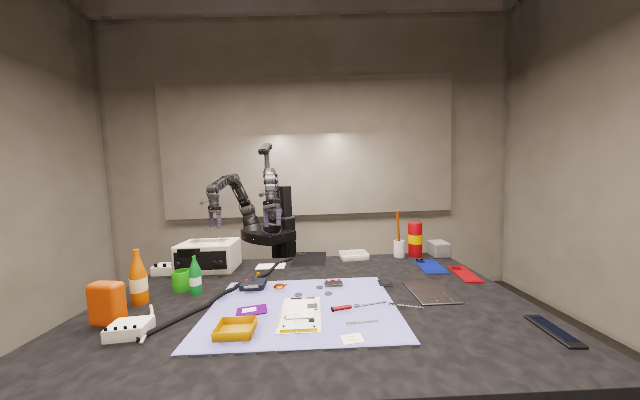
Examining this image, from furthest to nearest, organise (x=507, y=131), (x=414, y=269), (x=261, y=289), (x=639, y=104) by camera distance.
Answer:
(x=507, y=131), (x=639, y=104), (x=414, y=269), (x=261, y=289)

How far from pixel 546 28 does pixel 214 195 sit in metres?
3.33

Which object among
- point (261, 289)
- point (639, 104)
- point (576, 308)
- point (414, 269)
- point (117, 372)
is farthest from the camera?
point (576, 308)

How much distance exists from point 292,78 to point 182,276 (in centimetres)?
224.1

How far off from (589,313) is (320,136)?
2.83 m

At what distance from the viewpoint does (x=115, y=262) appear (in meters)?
2.87

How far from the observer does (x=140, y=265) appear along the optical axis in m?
1.10

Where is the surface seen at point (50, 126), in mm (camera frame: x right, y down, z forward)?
(-2438, -665, 2222)

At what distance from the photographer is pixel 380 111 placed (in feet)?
8.81

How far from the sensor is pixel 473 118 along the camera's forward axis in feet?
9.26

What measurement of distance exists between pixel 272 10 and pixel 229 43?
0.58 m

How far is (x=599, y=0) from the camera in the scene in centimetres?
188.1

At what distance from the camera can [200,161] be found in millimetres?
2686

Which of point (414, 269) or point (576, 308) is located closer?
point (414, 269)

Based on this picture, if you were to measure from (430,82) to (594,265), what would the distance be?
2.18m

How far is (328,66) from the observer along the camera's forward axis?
275.0 cm

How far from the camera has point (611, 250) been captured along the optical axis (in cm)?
185.9

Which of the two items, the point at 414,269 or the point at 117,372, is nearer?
the point at 117,372

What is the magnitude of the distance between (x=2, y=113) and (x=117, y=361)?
243.2cm

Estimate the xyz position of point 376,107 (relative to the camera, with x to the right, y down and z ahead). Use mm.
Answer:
(617, -1010, 2680)

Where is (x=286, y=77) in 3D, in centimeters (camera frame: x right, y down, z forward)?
(-36.0, -131.6, 263.9)

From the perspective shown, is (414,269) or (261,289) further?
(414,269)

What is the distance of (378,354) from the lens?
0.74 metres
